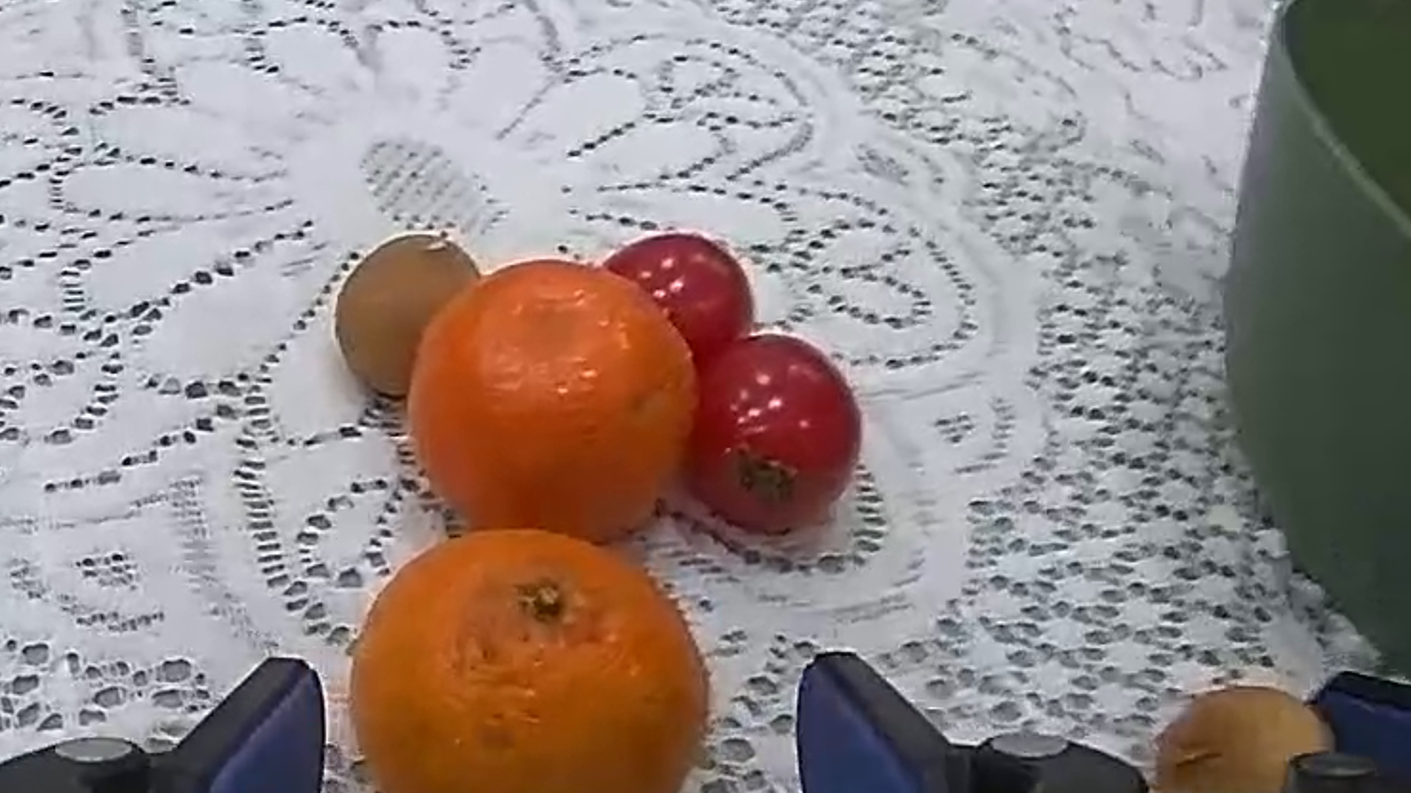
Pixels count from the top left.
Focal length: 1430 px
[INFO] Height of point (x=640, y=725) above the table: 0.028 m.
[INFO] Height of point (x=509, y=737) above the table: 0.028 m.
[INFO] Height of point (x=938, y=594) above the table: 0.000 m.
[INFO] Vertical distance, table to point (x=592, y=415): 0.030 m.
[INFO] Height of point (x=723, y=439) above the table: 0.020 m.
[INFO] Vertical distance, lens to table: 0.163 m.
